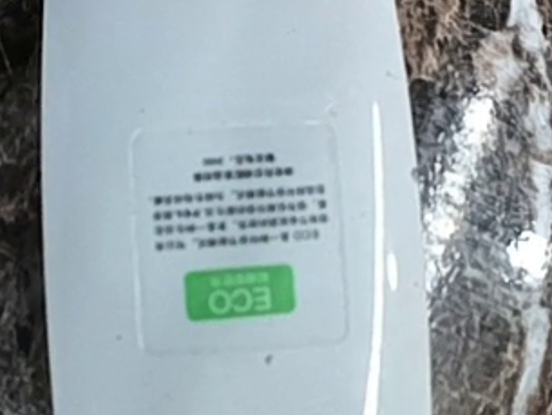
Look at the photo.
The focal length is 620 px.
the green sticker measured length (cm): 1.4
